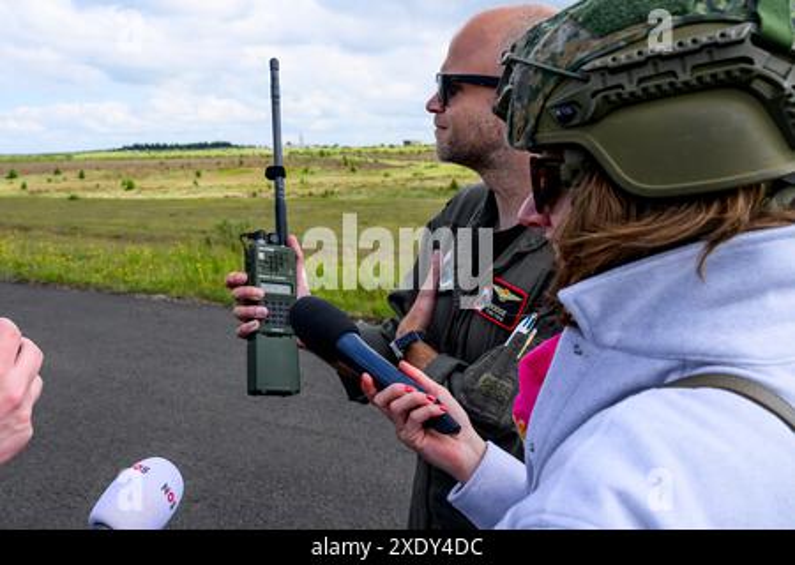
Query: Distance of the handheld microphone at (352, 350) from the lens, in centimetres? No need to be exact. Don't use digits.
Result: one hundred sixty-four centimetres
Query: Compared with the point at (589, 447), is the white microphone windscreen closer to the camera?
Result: no
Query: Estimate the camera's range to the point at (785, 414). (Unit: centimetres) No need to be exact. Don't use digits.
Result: one hundred fifteen centimetres
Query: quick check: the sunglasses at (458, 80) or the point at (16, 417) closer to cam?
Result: the point at (16, 417)
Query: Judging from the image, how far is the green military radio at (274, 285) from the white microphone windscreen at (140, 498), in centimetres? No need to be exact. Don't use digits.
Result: seventy-one centimetres
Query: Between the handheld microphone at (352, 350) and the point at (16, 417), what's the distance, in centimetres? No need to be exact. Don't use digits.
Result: forty-two centimetres
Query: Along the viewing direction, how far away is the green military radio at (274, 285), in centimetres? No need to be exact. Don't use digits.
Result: two hundred fifteen centimetres
